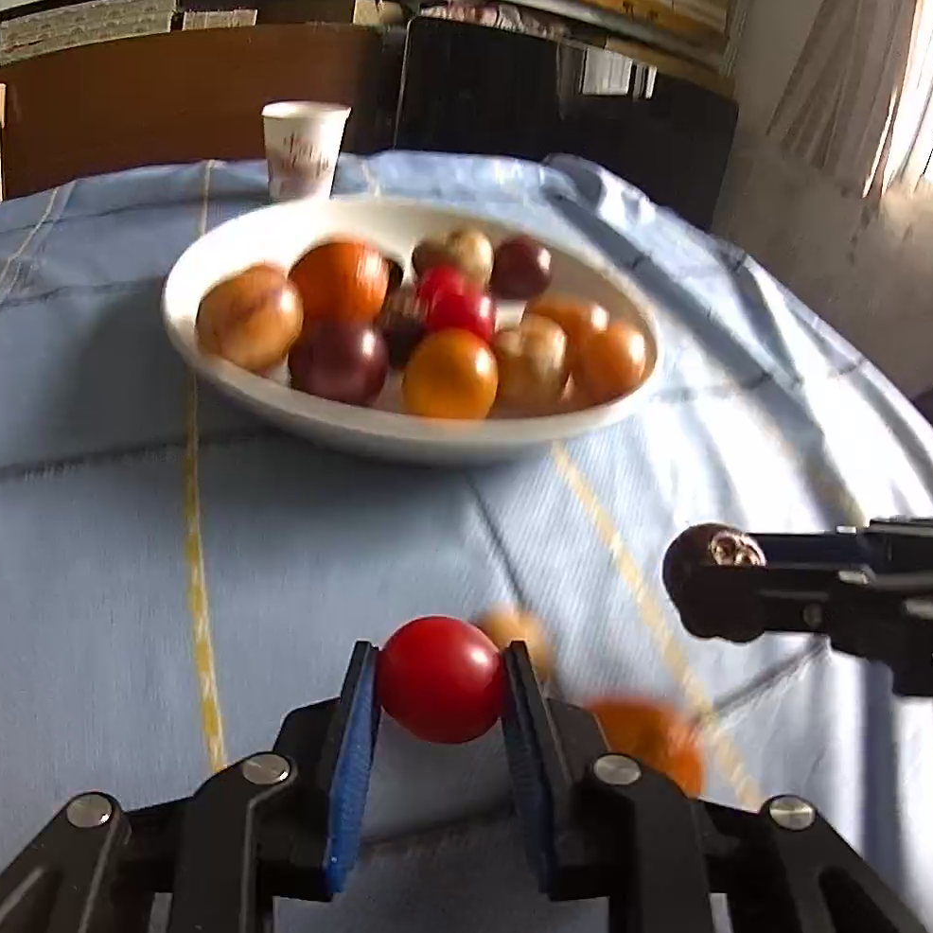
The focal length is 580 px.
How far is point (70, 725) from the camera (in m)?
0.141
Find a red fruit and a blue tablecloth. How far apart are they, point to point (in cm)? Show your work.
Red fruit: pixel (443, 680), depth ~ 11.0 cm
Blue tablecloth: pixel (22, 557), depth ~ 17.3 cm
Difference in the image plane ~ 15.4 cm
Depth difference = 17.3 - 11.0 = 6.3 cm
Total distance = sqrt(difference in the image plane**2 + depth difference**2) = sqrt(15.4**2 + 6.3**2) = 16.6 cm
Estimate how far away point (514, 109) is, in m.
1.067
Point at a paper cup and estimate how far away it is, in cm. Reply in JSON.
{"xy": [306, 148], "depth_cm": 38.9}
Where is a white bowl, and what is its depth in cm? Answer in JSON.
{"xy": [277, 406], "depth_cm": 19.7}
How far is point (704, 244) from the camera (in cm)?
50.8
